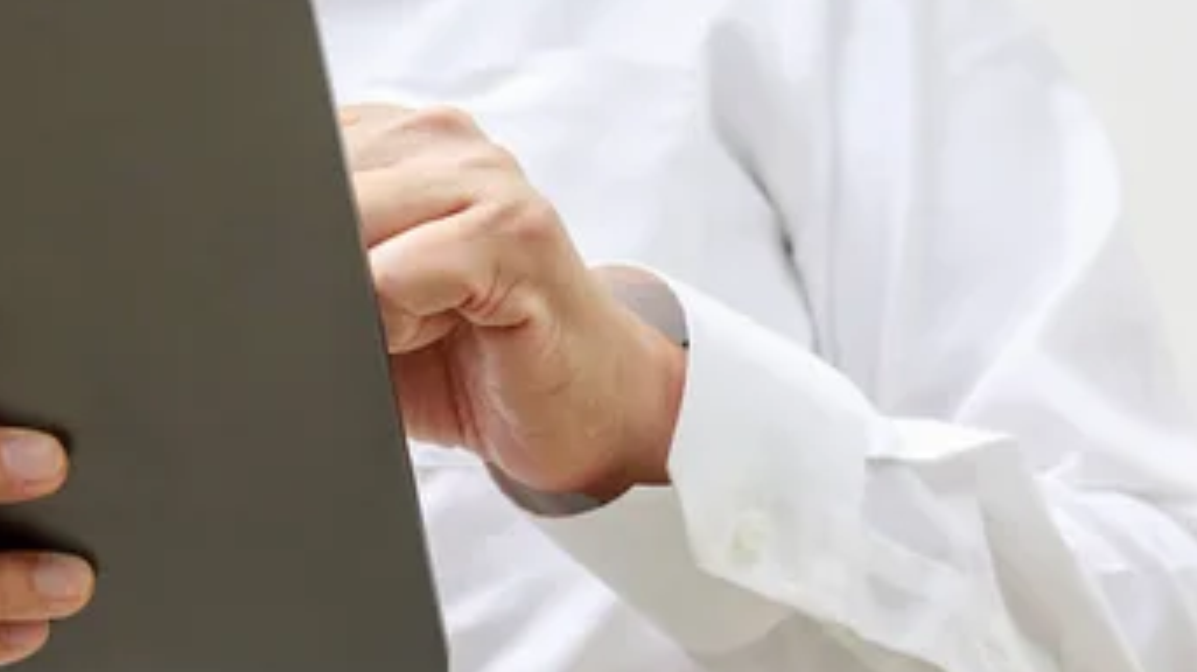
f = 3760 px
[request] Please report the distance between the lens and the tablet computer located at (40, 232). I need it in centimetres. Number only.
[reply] 89.8
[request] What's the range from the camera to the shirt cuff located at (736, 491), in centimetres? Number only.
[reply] 96.6
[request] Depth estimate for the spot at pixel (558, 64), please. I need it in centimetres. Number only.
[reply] 114.3
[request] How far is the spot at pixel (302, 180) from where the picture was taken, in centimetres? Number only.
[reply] 88.6
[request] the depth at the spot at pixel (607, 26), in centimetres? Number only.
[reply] 115.7
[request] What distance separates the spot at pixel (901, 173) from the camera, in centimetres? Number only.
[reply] 110.2
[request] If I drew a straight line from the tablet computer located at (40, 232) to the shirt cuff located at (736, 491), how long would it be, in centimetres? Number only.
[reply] 20.0
